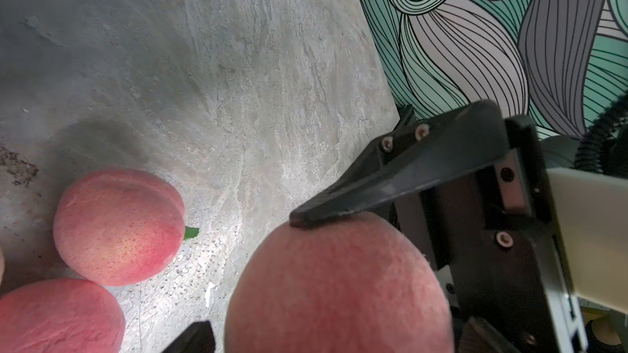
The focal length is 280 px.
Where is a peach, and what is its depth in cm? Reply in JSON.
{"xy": [339, 325], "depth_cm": 7.1}
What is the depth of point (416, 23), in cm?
57.0
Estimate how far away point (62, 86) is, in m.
0.21
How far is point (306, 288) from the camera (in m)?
0.08
